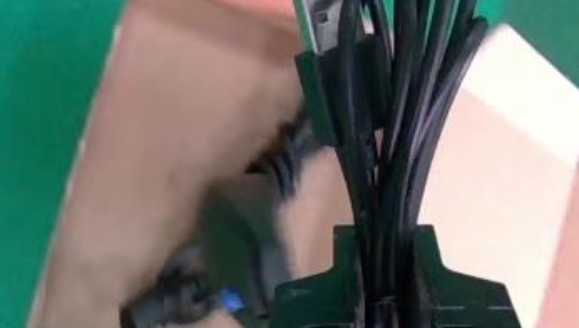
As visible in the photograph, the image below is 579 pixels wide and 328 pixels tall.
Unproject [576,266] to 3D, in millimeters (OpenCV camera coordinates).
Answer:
(217, 78, 534)

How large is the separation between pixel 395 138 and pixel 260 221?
0.934ft

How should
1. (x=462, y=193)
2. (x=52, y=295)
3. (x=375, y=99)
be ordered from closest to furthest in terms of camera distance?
(x=375, y=99) < (x=52, y=295) < (x=462, y=193)

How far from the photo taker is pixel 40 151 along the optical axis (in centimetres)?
39.3

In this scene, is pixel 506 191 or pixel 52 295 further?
pixel 506 191

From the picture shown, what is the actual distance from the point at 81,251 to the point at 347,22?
29.1 cm

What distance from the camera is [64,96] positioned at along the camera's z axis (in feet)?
1.31

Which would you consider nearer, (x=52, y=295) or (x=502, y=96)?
(x=52, y=295)

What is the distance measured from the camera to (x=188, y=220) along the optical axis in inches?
16.45

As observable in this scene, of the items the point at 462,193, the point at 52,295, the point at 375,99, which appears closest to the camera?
the point at 375,99

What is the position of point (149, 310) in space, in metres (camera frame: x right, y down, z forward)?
(-0.075, 0.080, 0.396)

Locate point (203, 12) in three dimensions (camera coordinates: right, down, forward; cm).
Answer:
(-4.8, -8.4, 42.8)

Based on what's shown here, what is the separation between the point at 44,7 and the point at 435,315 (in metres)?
0.34

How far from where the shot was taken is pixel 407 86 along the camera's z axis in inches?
5.47

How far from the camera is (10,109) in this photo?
0.39m

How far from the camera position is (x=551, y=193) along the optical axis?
1.699ft

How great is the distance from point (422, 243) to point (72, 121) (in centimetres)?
29.6

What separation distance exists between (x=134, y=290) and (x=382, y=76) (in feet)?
0.97

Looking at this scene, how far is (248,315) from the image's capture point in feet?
1.35

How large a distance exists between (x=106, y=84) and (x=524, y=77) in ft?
0.90

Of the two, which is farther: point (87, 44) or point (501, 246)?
point (501, 246)

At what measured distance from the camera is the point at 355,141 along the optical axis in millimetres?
141

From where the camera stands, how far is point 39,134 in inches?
15.47
